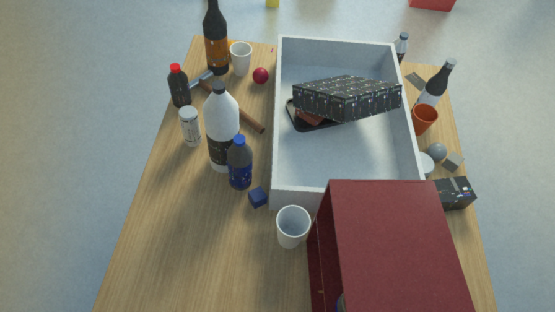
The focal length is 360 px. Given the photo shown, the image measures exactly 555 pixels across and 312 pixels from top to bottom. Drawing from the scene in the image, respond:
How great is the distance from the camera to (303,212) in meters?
0.871

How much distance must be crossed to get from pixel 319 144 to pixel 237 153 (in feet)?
1.089

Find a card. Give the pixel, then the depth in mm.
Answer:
[416, 80], 1314 mm

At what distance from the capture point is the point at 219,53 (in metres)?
1.175

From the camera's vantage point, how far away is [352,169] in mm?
1073

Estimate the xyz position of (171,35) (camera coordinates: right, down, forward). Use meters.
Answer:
(-0.677, -0.768, 2.282)

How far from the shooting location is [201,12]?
2.440 metres

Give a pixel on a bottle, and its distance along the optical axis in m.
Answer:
(240,163), 0.893 m

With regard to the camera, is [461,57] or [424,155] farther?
[461,57]

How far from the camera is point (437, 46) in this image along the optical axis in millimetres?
2418

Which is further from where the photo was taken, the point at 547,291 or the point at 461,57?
the point at 461,57

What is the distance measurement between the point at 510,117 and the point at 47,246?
8.117 ft

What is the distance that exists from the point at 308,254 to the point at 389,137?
1.576 ft

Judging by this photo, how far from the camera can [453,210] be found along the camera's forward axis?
1021 millimetres

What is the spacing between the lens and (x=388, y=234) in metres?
0.625

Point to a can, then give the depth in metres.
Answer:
(190,125), 0.992 metres

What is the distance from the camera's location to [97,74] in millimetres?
2048

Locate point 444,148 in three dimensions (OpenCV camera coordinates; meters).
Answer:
(0.501, -0.021, 1.076)

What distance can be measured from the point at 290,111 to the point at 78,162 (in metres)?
1.149

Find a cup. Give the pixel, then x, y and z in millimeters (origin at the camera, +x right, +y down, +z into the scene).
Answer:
(424, 114), at (476, -133, 1158)

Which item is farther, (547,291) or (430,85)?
(547,291)
